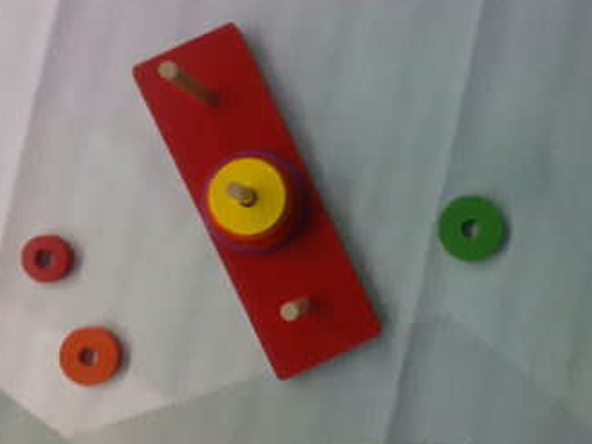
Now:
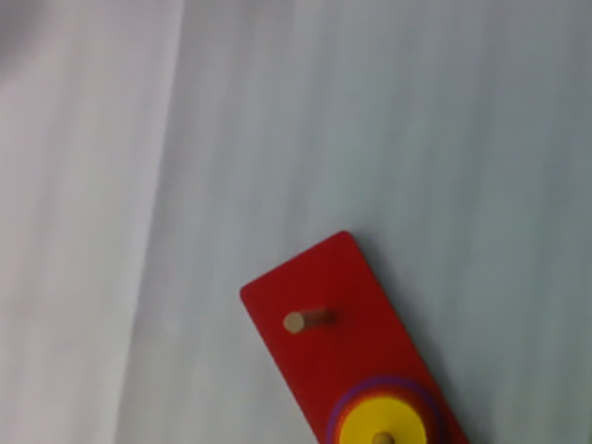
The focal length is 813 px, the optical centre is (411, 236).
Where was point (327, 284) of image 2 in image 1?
[212, 68]
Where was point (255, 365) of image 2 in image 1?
[145, 140]
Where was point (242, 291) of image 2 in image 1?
[135, 69]
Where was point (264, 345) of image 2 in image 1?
[154, 123]
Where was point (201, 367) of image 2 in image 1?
[95, 138]
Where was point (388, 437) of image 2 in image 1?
[252, 193]
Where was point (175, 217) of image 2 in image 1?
[80, 2]
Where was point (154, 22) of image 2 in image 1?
out of view
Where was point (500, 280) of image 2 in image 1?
[369, 81]
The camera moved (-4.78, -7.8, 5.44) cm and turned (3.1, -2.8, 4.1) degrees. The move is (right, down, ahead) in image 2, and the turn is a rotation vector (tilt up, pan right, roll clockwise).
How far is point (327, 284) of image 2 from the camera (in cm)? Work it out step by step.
Same point in image 1: (212, 68)
Lens distortion: small
Without the rotation = (212, 68) rotated by (-3.1, 2.8, -4.1) degrees = (246, 128)
Parallax in y = 128 − 284 = -156 px
Pixels from centre = 128 − 236 = -108 px
Depth = (focal length × move down − pixels from centre × move ahead) / parallax = (813 × (-7.8) − (-108) × 5.44) / (-156) = (-6341.4 − (-587.52)) / (-156) = -5753.88 / (-156) = 36.9 cm
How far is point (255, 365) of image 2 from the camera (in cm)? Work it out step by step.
Same point in image 1: (145, 140)
Lens distortion: small
Without the rotation = (145, 140) rotated by (-3.1, 2.8, -4.1) degrees = (185, 203)
Parallax in y = 203 − 365 = -162 px
Pixels from centre = 203 − 236 = -33 px
Depth = (focal length × move down − pixels from centre × move ahead) / parallax = (813 × (-7.8) − (-33) × 5.44) / (-162) = (-6341.4 − (-179.52)) / (-162) = -6161.88 / (-162) = 38.0 cm
